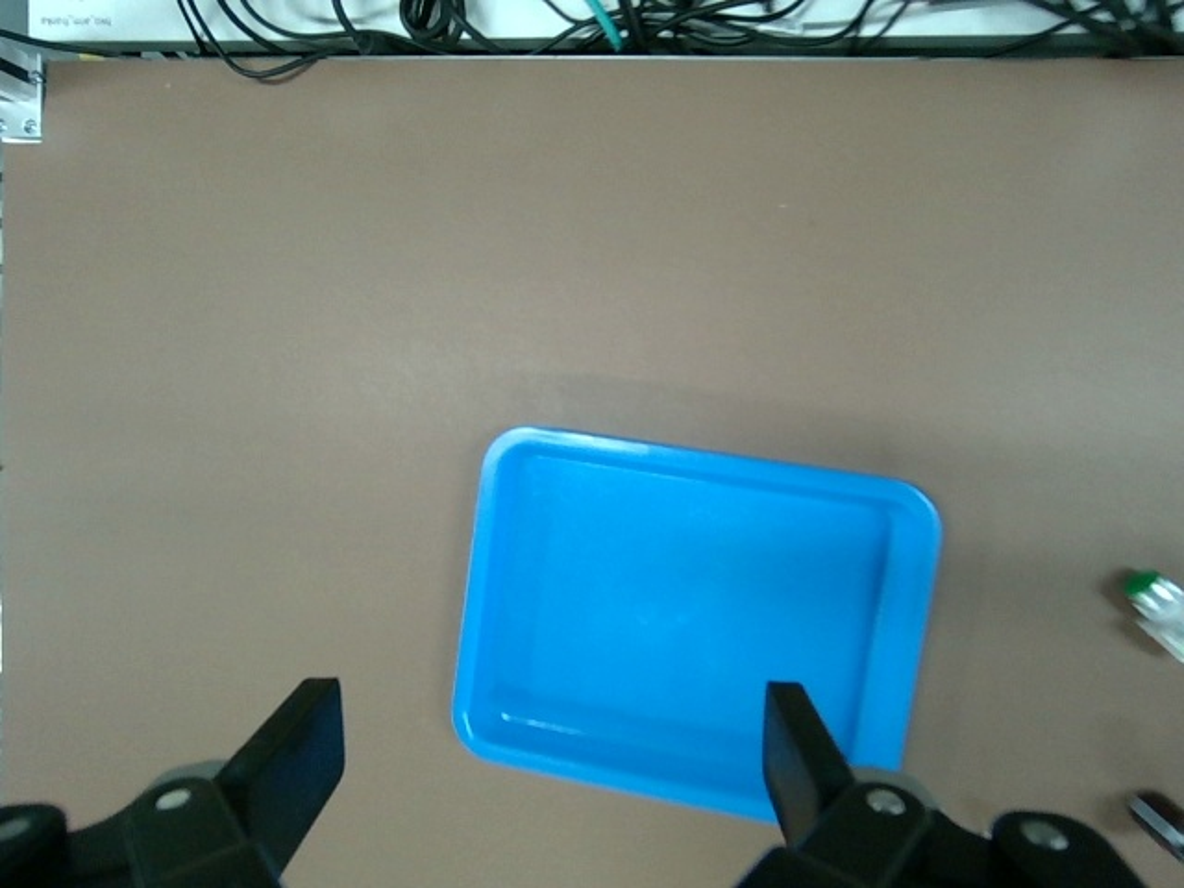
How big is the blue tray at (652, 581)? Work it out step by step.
Real size ≈ 33.3 cm
Opposite edges: (467, 597), (916, 662)
Size in the image = √((916 - 467)² + (662 - 597)²) = 454 px
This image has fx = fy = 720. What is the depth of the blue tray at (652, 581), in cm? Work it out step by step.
Distance from the camera = focal length · real size / size in the image = 720 · 33.3 / 454 = 52.8 cm
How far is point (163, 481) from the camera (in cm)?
61.7
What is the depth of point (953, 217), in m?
0.514
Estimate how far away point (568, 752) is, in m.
0.558
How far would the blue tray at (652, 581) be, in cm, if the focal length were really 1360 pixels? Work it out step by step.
Distance from the camera = focal length · real size / size in the image = 1360 · 33.3 / 454 = 99.8 cm
